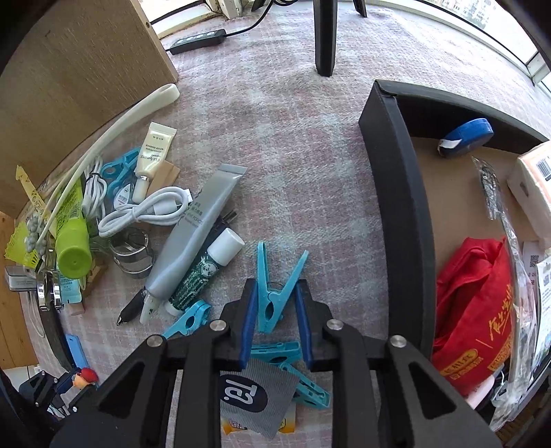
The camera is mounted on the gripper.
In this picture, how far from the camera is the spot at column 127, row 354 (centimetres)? 13.3 centimetres
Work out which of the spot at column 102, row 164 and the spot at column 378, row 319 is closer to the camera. the spot at column 378, row 319
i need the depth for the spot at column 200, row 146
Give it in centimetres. 14.2 centimetres
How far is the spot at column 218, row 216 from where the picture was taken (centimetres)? 12.6 centimetres
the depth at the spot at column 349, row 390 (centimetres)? 4.5 centimetres
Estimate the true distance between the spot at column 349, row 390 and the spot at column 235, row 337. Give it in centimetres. 4.7 centimetres
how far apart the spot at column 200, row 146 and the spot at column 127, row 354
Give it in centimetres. 19.2 centimetres
